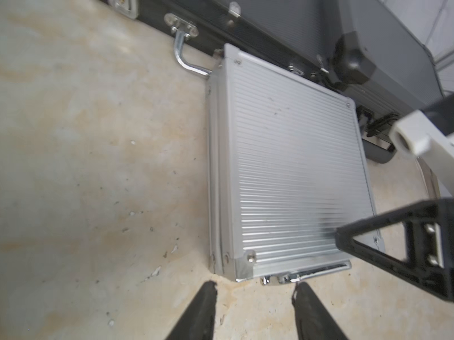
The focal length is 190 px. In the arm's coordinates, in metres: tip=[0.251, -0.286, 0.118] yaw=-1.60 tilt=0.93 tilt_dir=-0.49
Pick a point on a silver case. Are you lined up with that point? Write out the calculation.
Silver case: at (288, 164)
Going straight down, the gripper lands at: (191, 264)
Gap right in the image ≈ 0.075 m
Gap up in the image ≈ 0.088 m
Image right, in the arm's axes = (cos(yaw), sin(yaw)) = (cos(-1.60), sin(-1.60)) = (-0.029, -1.000)
Image up, in the arm's axes = (-sin(yaw), cos(yaw)) = (1.000, -0.029)
Move = gap right * image right + gap up * image up = 0.075 * (-0.029, -1.000) + 0.088 * (1.000, -0.029) = (0.086, -0.078) m
Goal = tip + move = (0.251, -0.286) + (0.086, -0.078) = (0.337, -0.364) m
Distance to move = sqrt(0.086^2 + (-0.078)^2) = 0.116 m
Lined up (within 0.02 m)? 0.116 >= 0.02, so no
